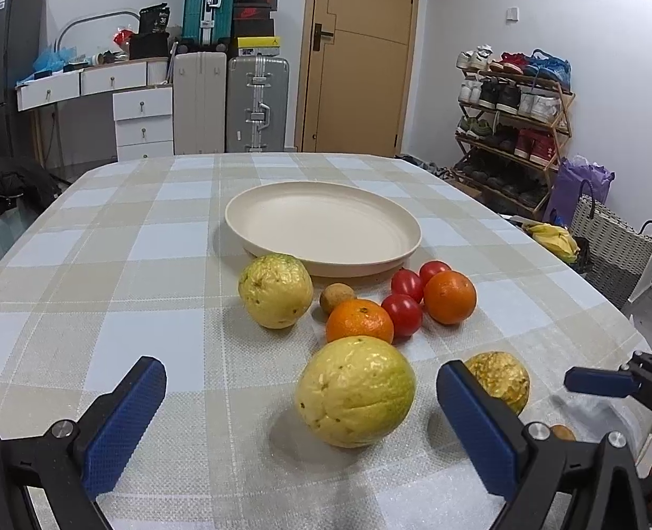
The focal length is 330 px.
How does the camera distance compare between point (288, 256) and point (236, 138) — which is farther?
point (236, 138)

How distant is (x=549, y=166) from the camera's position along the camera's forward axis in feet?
4.820

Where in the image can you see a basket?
(610, 246)

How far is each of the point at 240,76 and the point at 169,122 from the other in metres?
0.535

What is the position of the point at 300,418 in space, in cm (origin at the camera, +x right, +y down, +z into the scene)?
(-1.5, 9.5, 18.5)

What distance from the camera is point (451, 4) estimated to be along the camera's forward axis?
6.540ft

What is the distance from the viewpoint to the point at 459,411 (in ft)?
0.282

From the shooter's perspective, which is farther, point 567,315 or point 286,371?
point 567,315

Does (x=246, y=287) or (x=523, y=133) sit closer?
(x=246, y=287)

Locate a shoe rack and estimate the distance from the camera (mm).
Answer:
(518, 121), 1638 mm

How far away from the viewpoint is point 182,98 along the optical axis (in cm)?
167.2

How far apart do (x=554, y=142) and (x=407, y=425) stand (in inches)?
76.70

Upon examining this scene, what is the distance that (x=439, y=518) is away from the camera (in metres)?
0.129

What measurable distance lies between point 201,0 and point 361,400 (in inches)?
88.79

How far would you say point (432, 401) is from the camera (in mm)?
204

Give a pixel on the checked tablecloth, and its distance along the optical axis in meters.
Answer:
[140, 252], 0.319 meters

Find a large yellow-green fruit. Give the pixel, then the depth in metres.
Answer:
[355, 392], 0.145 metres

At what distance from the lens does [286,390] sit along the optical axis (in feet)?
0.664

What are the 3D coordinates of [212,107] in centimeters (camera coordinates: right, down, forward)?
(-69.4, -99.2, 177.4)

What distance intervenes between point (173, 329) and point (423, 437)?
0.655 ft

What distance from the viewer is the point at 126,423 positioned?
0.071 meters
